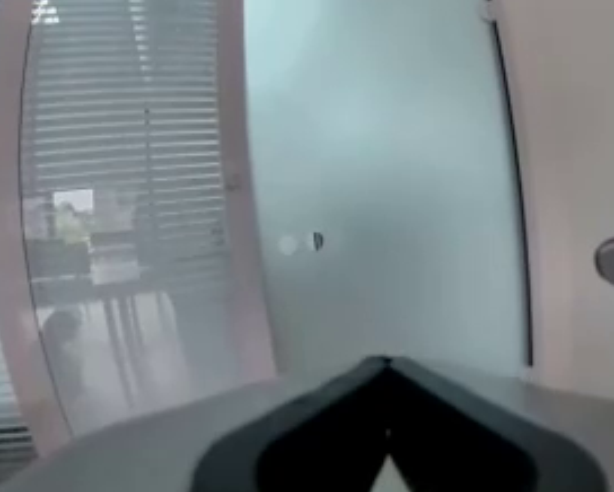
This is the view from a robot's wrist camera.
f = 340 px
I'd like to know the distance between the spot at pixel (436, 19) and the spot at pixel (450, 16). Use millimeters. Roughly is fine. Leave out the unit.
62
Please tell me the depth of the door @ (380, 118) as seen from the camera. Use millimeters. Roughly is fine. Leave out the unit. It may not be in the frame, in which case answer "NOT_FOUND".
760
